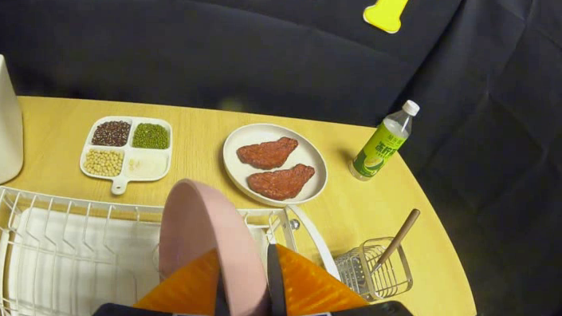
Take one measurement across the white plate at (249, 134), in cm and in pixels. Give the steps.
Physical size ~ 20.0 cm
Edge pixels: (226, 141), (322, 189)
Apparent size = sqrt((322 - 226)**2 + (189 - 141)**2) = 107 px
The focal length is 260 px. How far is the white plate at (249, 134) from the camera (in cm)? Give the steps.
Depth = focal length * physical size / apparent size = 260 * 20.0 / 107 = 48.6 cm
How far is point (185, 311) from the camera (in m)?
0.074
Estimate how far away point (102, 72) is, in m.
0.483
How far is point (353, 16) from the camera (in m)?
0.547
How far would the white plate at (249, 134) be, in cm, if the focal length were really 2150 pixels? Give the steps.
Depth = focal length * physical size / apparent size = 2150 * 20.0 / 107 = 401.9 cm
